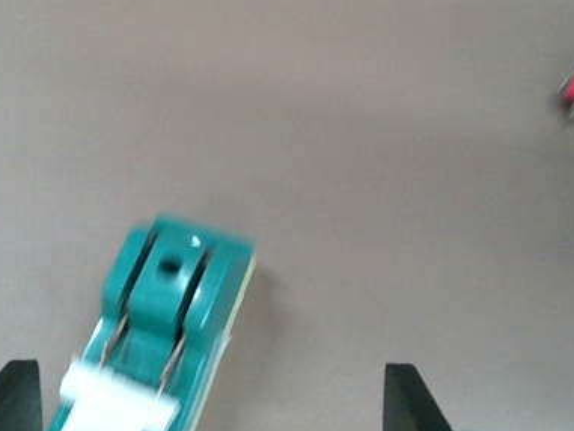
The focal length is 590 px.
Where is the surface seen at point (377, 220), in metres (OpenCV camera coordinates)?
(0.041, 0.002, 0.274)

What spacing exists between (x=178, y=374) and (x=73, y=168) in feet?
0.423

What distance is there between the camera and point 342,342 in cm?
24.6

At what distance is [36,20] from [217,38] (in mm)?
109

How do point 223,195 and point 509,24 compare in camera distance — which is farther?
point 509,24

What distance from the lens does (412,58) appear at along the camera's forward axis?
323mm

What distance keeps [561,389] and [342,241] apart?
104 mm

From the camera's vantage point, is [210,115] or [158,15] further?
[158,15]

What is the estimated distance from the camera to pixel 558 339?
25.1 cm

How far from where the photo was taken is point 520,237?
273 mm

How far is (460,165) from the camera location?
29.0cm

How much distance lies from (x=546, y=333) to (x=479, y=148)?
94 mm

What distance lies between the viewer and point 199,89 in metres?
0.307

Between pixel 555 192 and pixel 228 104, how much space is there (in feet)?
0.544

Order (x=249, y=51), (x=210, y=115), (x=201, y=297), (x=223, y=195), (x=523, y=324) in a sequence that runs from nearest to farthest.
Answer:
(x=201, y=297), (x=523, y=324), (x=223, y=195), (x=210, y=115), (x=249, y=51)

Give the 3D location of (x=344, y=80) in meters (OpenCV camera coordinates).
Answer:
(0.031, -0.073, 0.314)

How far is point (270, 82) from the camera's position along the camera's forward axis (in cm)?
31.1

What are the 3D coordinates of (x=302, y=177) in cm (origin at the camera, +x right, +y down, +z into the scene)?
(0.7, -1.9, 28.3)

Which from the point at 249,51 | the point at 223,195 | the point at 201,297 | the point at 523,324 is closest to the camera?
the point at 201,297

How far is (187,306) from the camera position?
0.683ft

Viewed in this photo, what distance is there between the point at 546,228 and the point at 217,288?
161 mm

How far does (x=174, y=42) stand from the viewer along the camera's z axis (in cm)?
32.2

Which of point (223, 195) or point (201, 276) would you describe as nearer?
point (201, 276)
